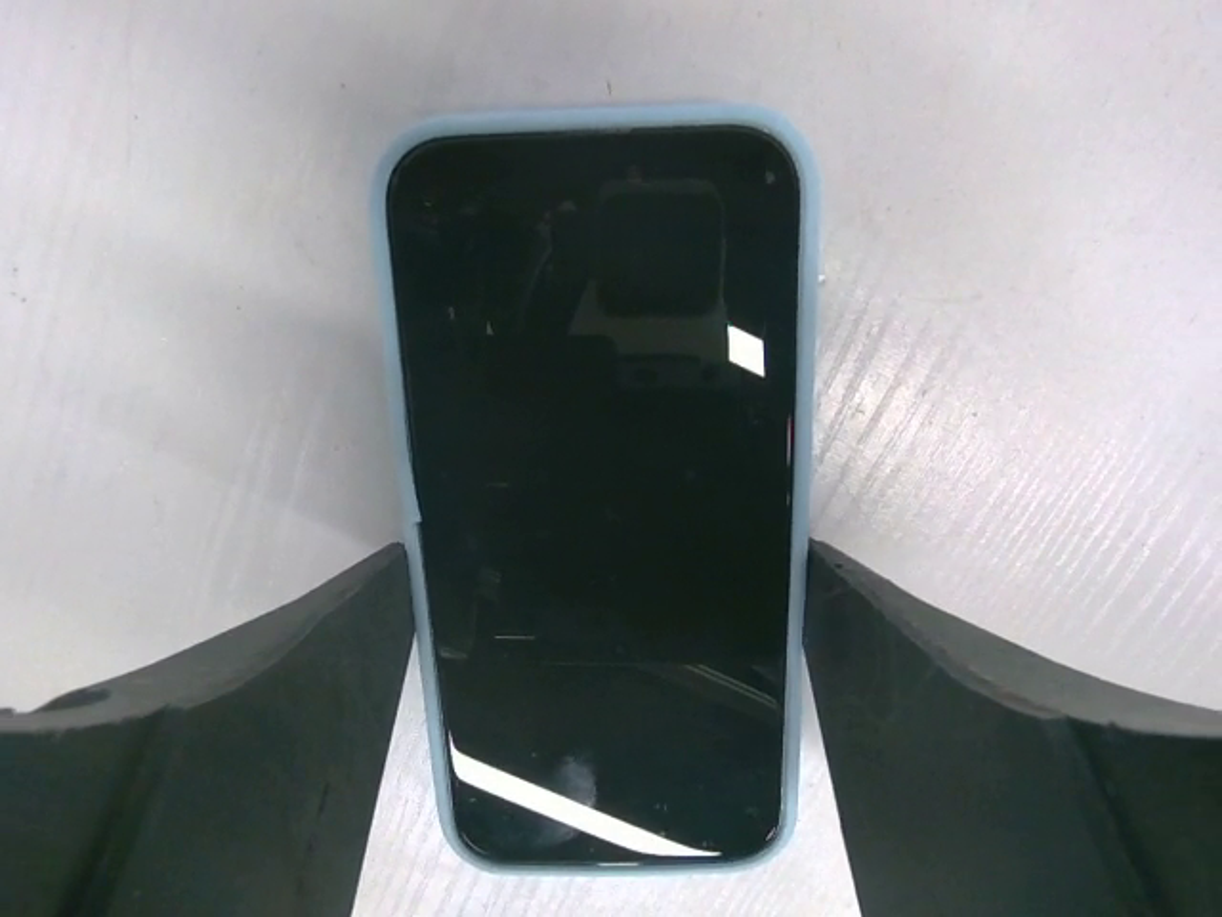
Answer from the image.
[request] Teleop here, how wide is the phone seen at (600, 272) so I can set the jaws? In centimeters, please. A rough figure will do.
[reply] Around 7 cm.
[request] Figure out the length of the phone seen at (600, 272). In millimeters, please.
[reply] Around 148 mm.
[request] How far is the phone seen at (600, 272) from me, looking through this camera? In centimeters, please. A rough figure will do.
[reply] Around 13 cm.
